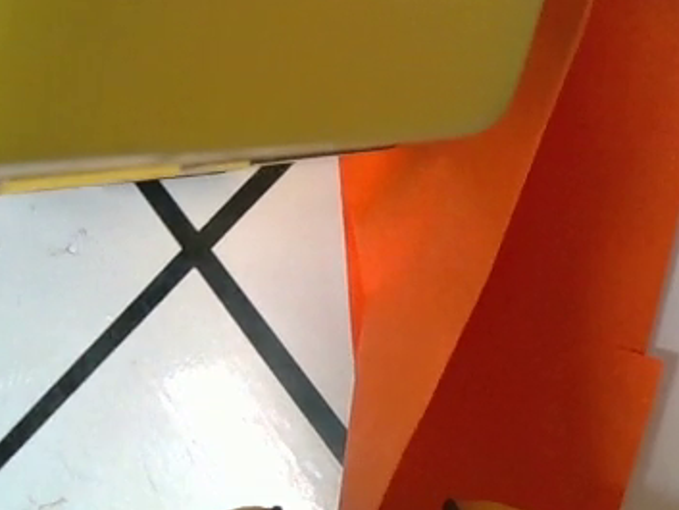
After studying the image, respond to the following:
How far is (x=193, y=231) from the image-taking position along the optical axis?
125mm

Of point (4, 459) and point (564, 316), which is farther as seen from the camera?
point (4, 459)

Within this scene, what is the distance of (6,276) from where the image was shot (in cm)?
14.1

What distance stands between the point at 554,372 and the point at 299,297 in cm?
3.9

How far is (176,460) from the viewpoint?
0.120 m

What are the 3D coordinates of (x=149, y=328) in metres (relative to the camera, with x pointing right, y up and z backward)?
(-0.031, -0.012, -0.126)

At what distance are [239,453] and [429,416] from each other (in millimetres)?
31

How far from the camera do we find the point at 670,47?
9.9 centimetres

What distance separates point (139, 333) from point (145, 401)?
0.011m

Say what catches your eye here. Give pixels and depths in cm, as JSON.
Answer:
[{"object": "paper", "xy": [541, 278], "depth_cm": 10.0}]

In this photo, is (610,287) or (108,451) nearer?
(610,287)

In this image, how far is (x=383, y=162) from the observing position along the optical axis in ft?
0.355

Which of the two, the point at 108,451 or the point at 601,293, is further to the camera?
the point at 108,451

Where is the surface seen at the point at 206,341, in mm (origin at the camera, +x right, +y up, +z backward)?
(-21, -14, -121)

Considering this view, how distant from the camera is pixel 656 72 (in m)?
0.099

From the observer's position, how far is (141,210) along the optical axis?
5.13 inches

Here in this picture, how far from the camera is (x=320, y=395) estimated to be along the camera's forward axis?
0.112 m

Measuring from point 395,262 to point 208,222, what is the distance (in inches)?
1.36
